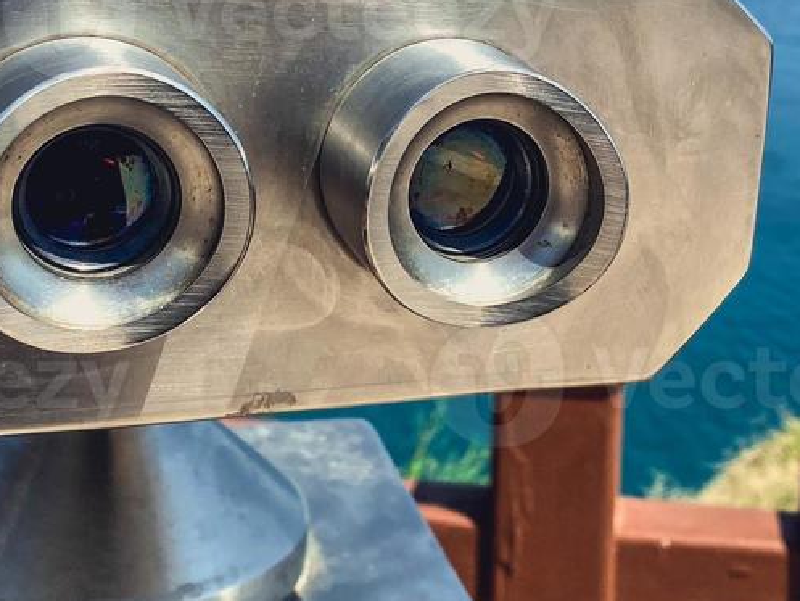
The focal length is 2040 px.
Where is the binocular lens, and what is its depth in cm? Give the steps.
Location: (97, 200)
Edge pixels: (16, 218), (177, 181)
Span in the image = √((177 - 16)² + (218 - 181)²) = 165 px
Physical span ≈ 2.8 cm
Depth = focal length × physical span / span in the image = 2040 × 2.8 / 165 = 34.6 cm
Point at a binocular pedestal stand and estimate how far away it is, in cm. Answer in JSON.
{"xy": [84, 545], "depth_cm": 43.2}
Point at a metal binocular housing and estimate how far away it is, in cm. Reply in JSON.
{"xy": [160, 99], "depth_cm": 32.4}
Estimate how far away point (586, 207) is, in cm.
35.6
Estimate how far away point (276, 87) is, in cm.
34.7
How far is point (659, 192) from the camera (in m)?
0.38
